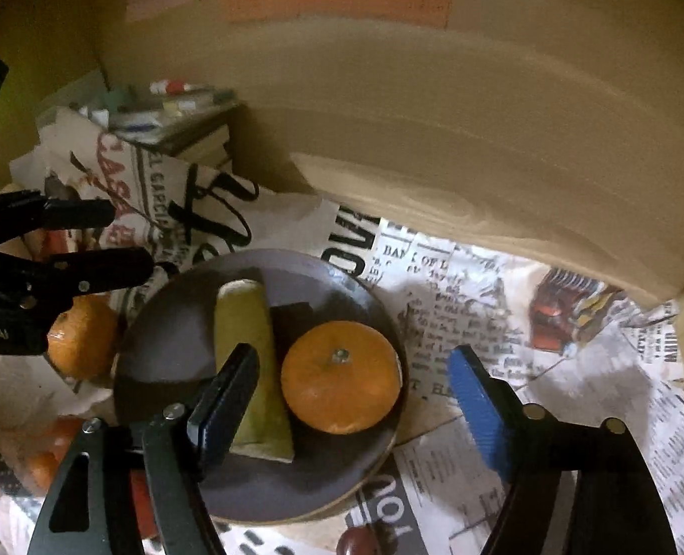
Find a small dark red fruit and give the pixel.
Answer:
[356, 546]

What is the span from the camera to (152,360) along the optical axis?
0.18 meters

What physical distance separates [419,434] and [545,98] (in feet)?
0.81

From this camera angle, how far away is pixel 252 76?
238mm

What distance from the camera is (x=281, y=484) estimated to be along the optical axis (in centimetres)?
13.6

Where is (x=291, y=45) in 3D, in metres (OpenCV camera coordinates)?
(-0.045, -0.197, 0.205)

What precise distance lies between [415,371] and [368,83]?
0.731 ft

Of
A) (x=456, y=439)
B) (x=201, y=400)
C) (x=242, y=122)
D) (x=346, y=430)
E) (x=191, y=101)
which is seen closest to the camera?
(x=201, y=400)

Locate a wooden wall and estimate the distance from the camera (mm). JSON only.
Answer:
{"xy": [461, 142], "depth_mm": 213}

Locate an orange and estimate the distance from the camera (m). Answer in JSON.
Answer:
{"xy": [341, 376], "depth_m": 0.141}

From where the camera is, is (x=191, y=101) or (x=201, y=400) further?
(x=191, y=101)

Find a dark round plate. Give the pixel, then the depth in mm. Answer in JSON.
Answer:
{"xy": [171, 341], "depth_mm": 195}

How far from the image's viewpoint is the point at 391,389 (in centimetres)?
14.5

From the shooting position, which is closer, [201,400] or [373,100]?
[201,400]

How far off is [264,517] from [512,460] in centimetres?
12.5

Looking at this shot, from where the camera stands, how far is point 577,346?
0.702ft

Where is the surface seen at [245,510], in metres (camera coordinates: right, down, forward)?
(-0.051, 0.120, 0.119)

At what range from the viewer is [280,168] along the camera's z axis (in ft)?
0.98

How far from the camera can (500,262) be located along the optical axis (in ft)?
0.85

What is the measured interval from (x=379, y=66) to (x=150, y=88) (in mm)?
286

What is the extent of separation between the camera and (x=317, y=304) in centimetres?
22.0
